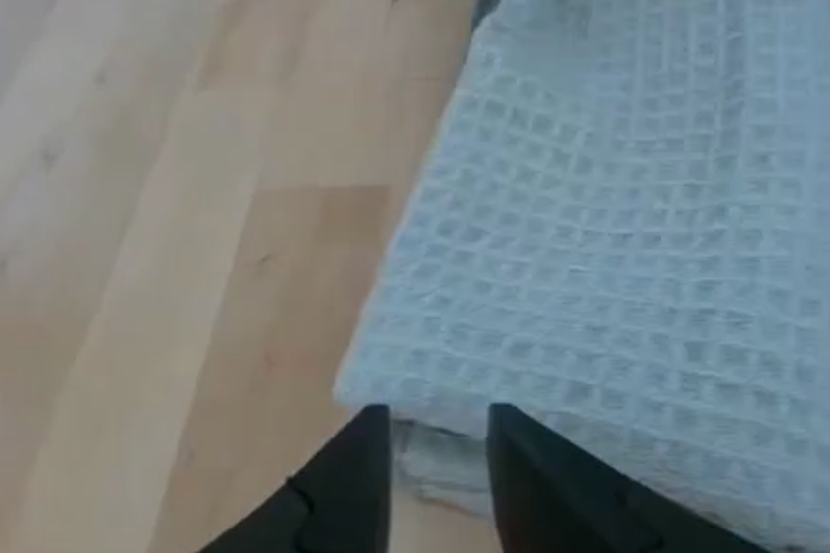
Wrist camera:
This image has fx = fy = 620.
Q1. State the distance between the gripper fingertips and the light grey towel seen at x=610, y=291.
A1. Distance is 0.063 m.

